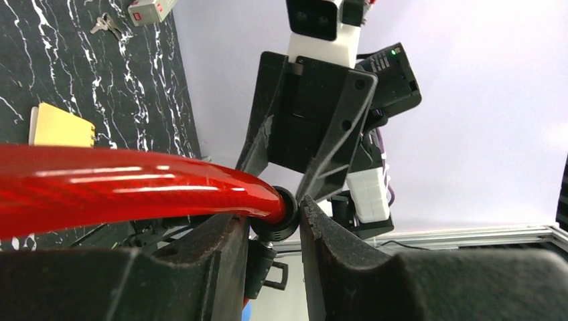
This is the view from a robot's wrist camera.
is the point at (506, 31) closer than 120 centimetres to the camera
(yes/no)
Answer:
yes
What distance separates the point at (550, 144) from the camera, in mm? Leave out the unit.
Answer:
718
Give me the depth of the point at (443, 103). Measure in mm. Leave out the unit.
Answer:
714
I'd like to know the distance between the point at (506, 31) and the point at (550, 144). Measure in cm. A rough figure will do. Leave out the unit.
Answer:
31
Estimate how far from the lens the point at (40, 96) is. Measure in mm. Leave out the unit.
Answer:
335
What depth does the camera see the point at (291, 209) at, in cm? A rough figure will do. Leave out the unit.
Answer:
13
